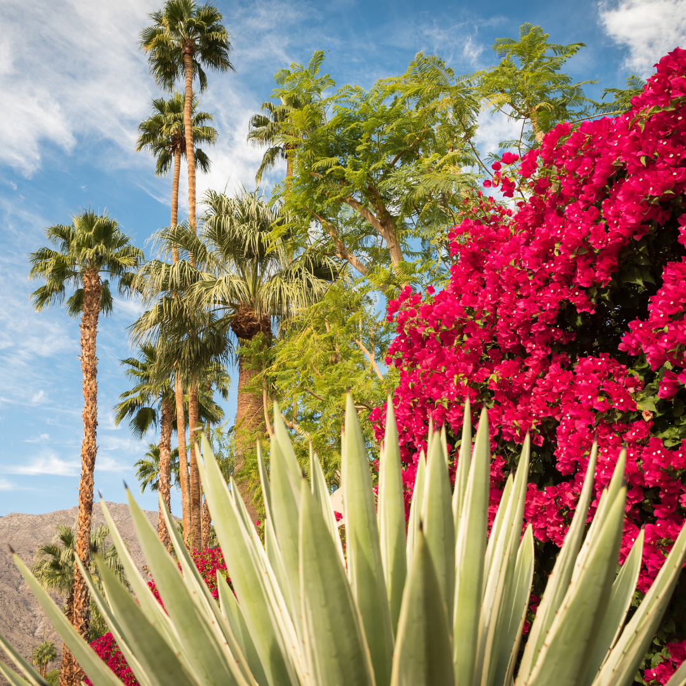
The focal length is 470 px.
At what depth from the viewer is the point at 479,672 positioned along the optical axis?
1.16m

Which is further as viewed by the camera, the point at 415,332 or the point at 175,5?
the point at 175,5

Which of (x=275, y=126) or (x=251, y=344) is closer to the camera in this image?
(x=251, y=344)

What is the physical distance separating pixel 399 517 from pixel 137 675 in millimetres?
783

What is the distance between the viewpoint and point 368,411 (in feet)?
24.7

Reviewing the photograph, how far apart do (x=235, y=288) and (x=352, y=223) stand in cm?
463

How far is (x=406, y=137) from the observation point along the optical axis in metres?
9.16

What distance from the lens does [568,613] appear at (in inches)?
33.7

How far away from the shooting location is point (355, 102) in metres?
9.25

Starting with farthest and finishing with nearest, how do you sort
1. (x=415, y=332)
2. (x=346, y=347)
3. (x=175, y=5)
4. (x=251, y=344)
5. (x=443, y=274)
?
(x=175, y=5), (x=251, y=344), (x=346, y=347), (x=443, y=274), (x=415, y=332)

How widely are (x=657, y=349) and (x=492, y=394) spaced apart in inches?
44.2

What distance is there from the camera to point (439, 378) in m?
3.42

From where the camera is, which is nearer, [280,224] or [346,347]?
[346,347]

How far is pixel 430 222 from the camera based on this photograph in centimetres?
953

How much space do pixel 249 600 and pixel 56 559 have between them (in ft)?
85.8

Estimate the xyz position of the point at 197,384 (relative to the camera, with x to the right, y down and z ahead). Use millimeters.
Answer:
(-4712, 1345, 15352)

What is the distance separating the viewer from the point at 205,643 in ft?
3.22

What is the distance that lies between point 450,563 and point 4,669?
1.11 m

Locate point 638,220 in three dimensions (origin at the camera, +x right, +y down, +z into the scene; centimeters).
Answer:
(151, -62, 243)

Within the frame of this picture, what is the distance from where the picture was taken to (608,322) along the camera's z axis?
10.3ft

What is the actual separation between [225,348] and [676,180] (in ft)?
44.1

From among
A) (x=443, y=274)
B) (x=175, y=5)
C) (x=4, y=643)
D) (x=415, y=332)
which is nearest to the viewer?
(x=4, y=643)

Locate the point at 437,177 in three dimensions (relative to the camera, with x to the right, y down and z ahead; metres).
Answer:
(1.48, -2.60, 7.47)
